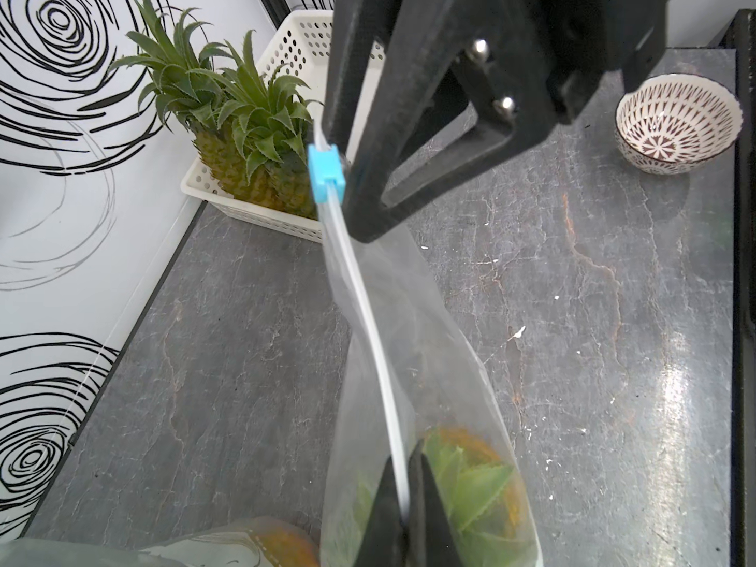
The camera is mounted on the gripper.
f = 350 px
sideways offset the pineapple @ <248, 118> vs gripper
Tell me briefly.
It's 14.6 cm left.
For the gripper to line up with the pineapple @ <248, 118>, what vertical move in the tool frame is needed? Tell me briefly.
Roughly 6.1 cm up.
Would the pineapple @ <248, 118> remain out ahead of the end effector after it moves 40 cm forward? Yes or no?
No.
